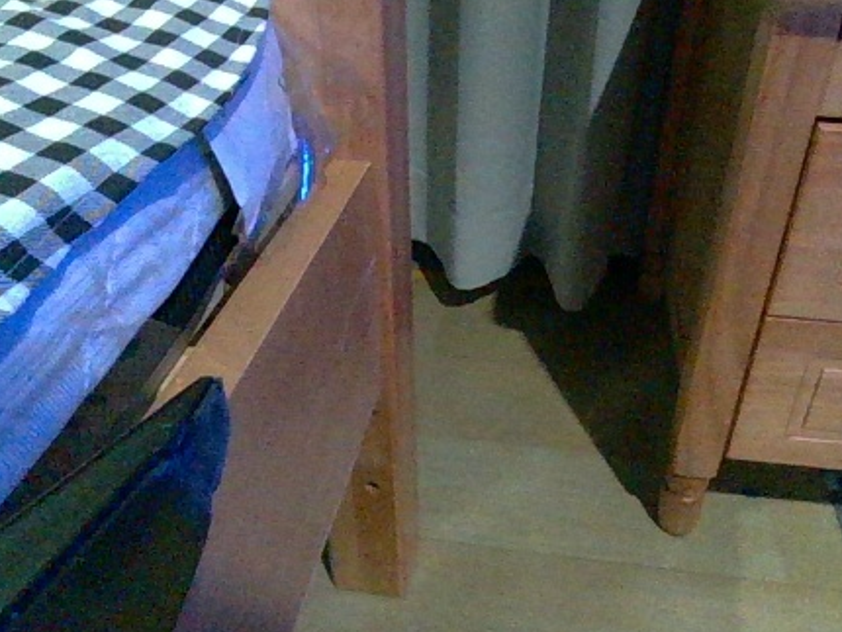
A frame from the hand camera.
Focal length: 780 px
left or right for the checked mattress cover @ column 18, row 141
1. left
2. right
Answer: 1.
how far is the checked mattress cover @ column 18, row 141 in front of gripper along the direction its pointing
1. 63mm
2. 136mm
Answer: 2.
